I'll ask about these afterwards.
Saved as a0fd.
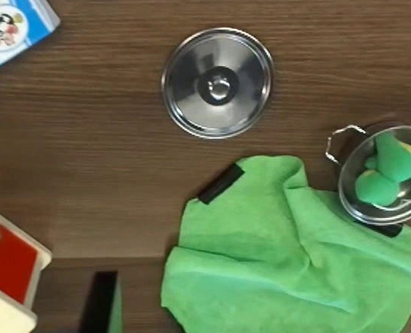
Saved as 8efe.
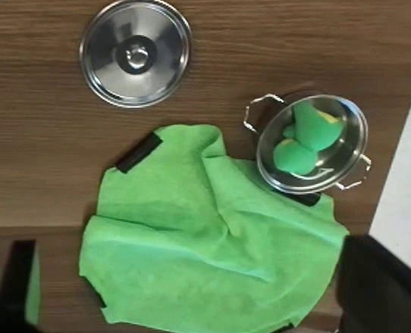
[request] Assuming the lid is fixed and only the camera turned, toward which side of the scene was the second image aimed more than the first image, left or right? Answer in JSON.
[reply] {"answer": "right"}
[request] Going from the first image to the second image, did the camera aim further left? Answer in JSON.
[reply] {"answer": "no"}
